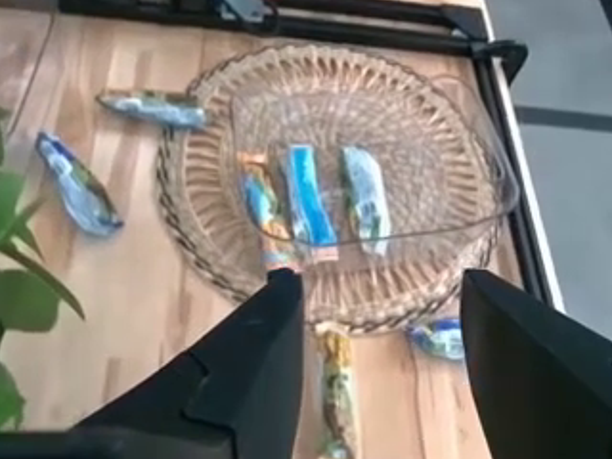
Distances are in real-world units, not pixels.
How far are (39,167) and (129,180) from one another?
0.286ft

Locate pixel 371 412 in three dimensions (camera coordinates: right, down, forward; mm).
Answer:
(59, 162, 562)

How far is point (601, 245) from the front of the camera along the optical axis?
1.776 m

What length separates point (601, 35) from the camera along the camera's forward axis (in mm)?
2279

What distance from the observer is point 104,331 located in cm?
56.0

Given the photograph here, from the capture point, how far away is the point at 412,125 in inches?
28.77

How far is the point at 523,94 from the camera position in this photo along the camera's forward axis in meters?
2.036

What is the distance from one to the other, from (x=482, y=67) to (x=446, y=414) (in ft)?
1.482

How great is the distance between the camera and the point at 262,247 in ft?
1.970

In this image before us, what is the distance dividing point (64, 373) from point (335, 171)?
1.086 ft

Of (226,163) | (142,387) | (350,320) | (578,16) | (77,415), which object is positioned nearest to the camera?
(142,387)

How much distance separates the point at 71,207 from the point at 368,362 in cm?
31.4

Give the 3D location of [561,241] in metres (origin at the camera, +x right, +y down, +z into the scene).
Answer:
(0.733, 0.035, 1.758)

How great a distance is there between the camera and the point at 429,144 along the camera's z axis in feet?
2.367

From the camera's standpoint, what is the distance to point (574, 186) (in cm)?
187.3

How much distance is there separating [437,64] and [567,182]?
4.094ft

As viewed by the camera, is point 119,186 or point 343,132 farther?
point 343,132

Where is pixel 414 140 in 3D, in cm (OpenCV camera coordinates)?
(12.6, -10.4, 71.9)

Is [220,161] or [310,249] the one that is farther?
[220,161]

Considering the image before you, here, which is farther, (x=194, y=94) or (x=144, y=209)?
(x=194, y=94)

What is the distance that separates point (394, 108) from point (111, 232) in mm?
355

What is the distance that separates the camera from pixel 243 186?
0.630 m

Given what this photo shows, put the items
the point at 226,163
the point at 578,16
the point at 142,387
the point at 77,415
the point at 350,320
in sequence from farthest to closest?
the point at 578,16, the point at 226,163, the point at 350,320, the point at 77,415, the point at 142,387
